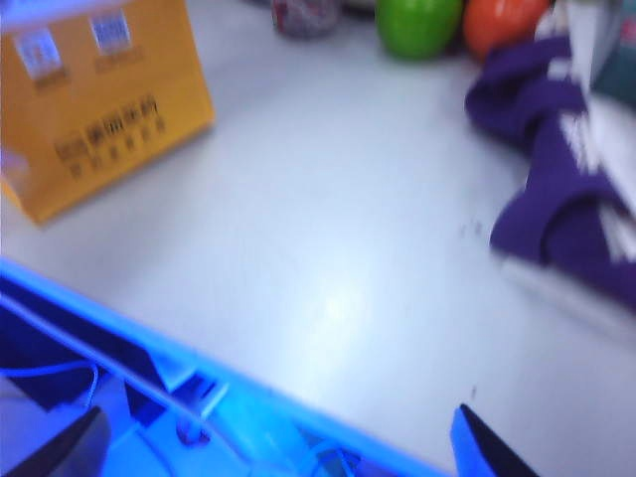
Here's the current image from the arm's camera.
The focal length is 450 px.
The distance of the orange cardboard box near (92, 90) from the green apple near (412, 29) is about 11 inches.
